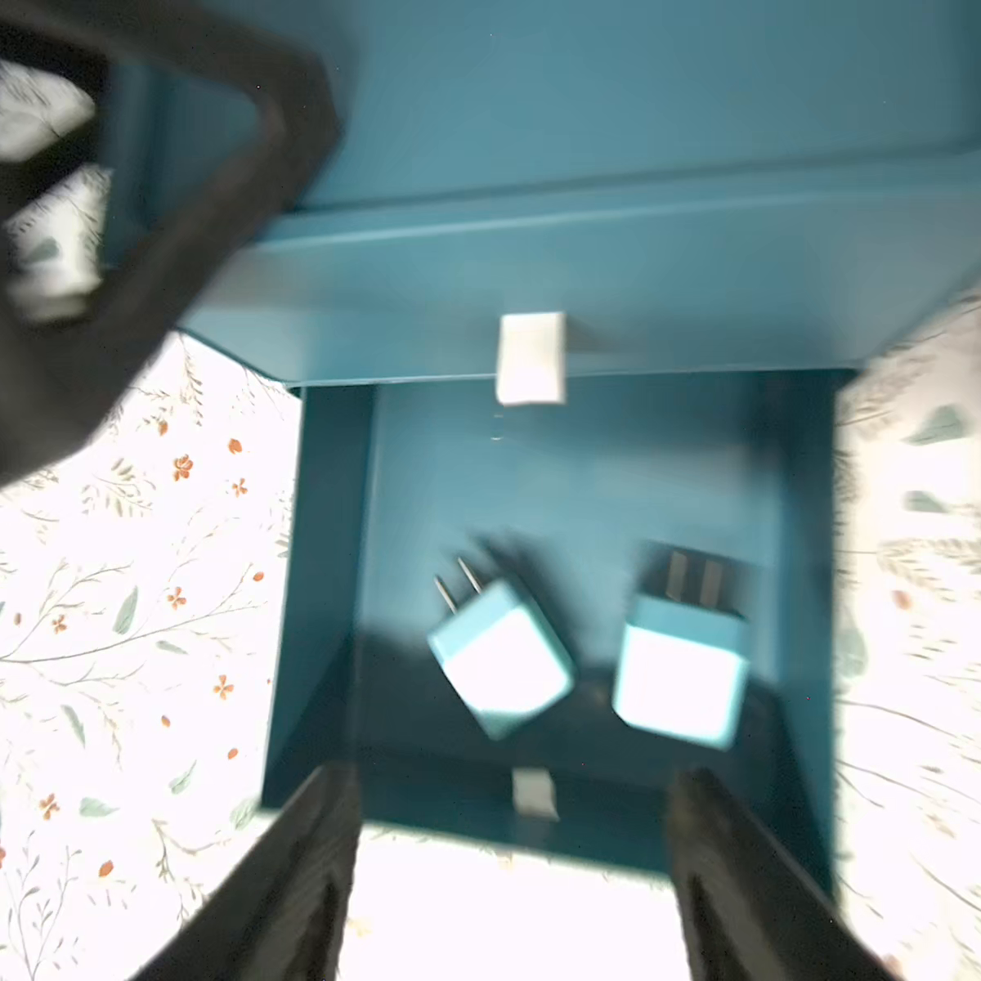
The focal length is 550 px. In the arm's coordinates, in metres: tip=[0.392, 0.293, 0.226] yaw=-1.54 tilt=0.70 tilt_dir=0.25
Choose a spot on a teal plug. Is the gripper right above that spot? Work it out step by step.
Teal plug: at (502, 656)
Where the gripper would land: (588, 693)
Error right in the picture: about -0.030 m
Error up in the picture: about 0.015 m
Picture right, in the arm's axes = (cos(yaw), sin(yaw)) = (cos(-1.54), sin(-1.54)) = (0.031, -1.000)
Picture up, in the arm's axes = (-sin(yaw), cos(yaw)) = (1.000, 0.031)
Move = error right * picture right + error up * picture up = -0.030 * (0.031, -1.000) + 0.015 * (1.000, 0.031) = (0.014, 0.030) m
Goal = tip + move = (0.392, 0.293) + (0.014, 0.030) = (0.406, 0.323) m
Length of the move = sqrt(0.014^2 + 0.030^2) = 0.033 m
Lined up (within 0.02 m)? 0.033 >= 0.02, so no
